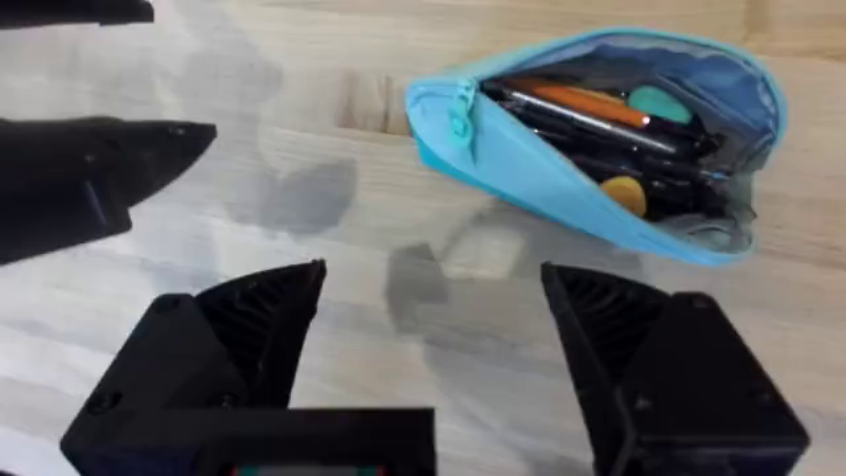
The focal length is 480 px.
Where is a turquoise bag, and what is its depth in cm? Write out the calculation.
Pixel: (477, 144)
Edge pixels: (413, 84), (762, 166)
Apparent size = √((762 - 413)² + (166 - 84)²) = 359 px
Physical size ≈ 21.8 cm
Distance from the camera = focal length × physical size / apparent size = 480 × 21.8 / 359 = 29.1 cm
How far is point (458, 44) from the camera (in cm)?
37.5
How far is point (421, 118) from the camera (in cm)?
33.4
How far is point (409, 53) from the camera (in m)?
0.383
